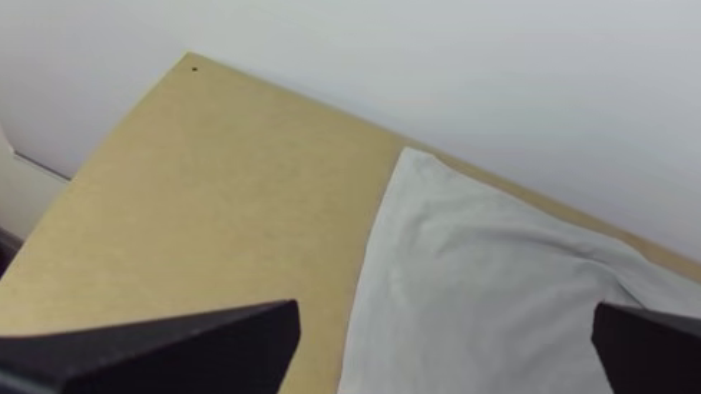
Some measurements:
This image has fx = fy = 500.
A string stretched from the spot at (228, 383) to the spot at (227, 186) would measure 37.4 centimetres.
A string stretched from the spot at (683, 295) to the spot at (48, 116) would measure 97.6 centimetres.
A string stretched from the spot at (594, 52) to the spot at (327, 75) would measure 28.6 centimetres.
From the lens, the spot at (228, 383) is about 8.0 centimetres away.
Measured from the camera, the spot at (683, 295) is 51.5 centimetres away.
The spot at (327, 75) appears at a camera distance of 53.8 centimetres.
Between the spot at (48, 116) and the spot at (594, 52), the one that comes first in depth is the spot at (594, 52).
Of the spot at (227, 186) and the spot at (423, 164), nearest the camera position is the spot at (227, 186).
